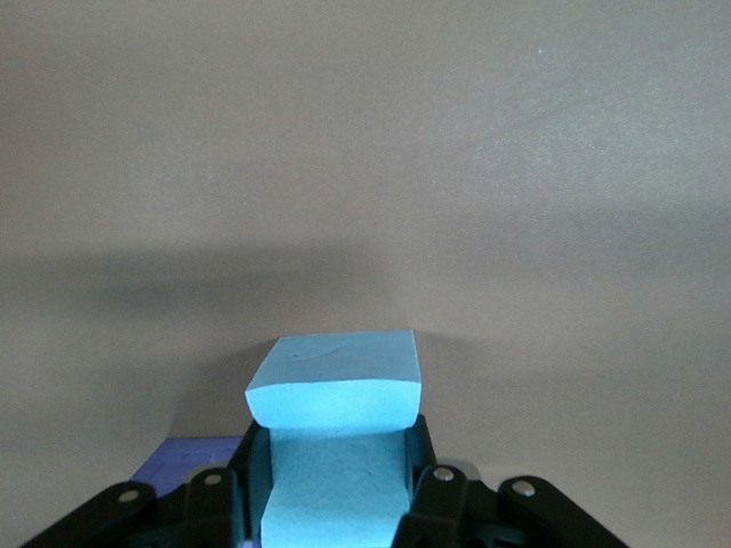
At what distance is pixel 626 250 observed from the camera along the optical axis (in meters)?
0.19

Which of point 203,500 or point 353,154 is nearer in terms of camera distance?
point 203,500

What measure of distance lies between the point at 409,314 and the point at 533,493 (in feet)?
0.33

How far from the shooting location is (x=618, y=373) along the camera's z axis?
198mm

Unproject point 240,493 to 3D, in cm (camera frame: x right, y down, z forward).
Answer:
(-3.4, 5.8, 11.8)

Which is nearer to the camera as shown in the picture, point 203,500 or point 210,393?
point 203,500

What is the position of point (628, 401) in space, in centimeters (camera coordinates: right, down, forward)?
(11.9, 5.7, 20.0)

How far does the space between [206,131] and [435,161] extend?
0.10 meters

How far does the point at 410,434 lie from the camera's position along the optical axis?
140mm

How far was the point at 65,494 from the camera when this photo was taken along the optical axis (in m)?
0.21

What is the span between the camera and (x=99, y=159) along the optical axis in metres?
0.19

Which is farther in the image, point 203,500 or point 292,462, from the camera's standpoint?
point 292,462

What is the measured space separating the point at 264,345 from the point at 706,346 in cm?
19.8

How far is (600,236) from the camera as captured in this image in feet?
0.62

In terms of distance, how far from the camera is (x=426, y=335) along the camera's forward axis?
0.20m

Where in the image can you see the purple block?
[184,466]

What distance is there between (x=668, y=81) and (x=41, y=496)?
1.120 feet

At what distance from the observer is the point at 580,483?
206 mm
